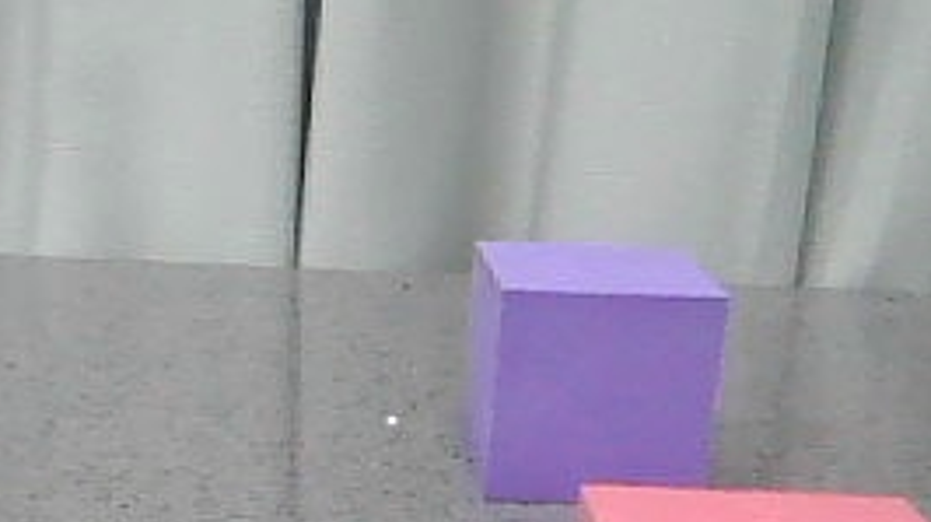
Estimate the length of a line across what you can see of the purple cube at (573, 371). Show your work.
Real size ≈ 6.6 cm
Edge pixels: (475, 369), (720, 376)
Size in pixels = √((720 - 475)² + (376 - 369)²) = 245 px
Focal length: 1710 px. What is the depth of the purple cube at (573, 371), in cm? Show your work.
Depth = focal length · real size / size in pixels = 1710 · 6.6 / 245 = 46.1 cm
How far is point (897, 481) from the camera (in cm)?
50.2
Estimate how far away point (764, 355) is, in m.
0.627
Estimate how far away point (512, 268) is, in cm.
47.5
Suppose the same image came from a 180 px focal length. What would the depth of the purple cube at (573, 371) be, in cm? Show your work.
Depth = focal length · real size / size in pixels = 180 · 6.6 / 245 = 4.8 cm
